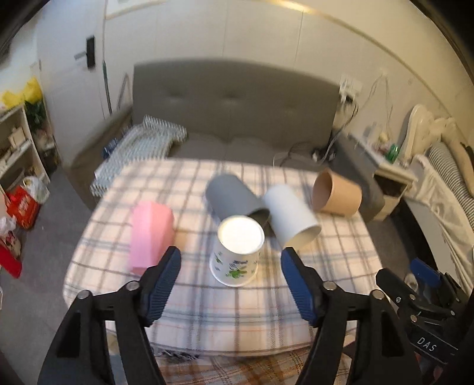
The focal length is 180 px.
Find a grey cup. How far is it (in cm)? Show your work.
Location: (227, 195)
Opposite edges: (221, 220), (250, 190)
Span in the image = √((250 − 221)² + (220 − 190)²) = 42 px
Physical span ≈ 6.3 cm
Distance = focal length × physical span / span in the image = 180 × 6.3 / 42 = 27.0 cm
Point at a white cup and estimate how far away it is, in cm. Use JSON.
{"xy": [240, 237], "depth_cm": 19.9}
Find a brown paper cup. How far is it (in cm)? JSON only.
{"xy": [336, 194], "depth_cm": 29.6}
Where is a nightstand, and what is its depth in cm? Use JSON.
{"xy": [385, 170], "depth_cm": 71.8}
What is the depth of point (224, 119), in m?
0.866
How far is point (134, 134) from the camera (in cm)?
74.5
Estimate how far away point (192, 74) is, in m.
0.734
